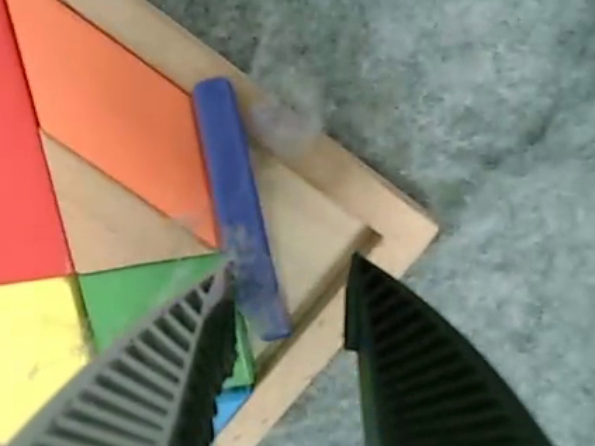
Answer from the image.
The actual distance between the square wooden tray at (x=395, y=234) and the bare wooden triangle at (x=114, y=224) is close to 6.5 centimeters.
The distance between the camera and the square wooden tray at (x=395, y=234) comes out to 14.7 centimeters.
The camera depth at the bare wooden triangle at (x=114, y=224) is 14.6 centimeters.
